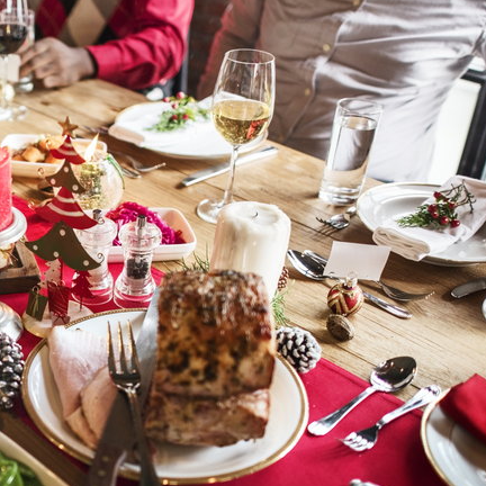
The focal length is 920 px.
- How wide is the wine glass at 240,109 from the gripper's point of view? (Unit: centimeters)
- Around 7.3 centimeters across.
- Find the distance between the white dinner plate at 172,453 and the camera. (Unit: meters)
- Approximately 0.808 meters.
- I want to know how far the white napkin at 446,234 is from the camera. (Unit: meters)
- The depth is 1.140 meters.
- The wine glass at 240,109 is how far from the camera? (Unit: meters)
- The depth is 1.148 meters.
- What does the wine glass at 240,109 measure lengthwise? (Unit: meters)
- close to 0.220 meters
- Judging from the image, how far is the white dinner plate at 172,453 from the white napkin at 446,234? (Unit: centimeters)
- I get 52.2 centimeters.
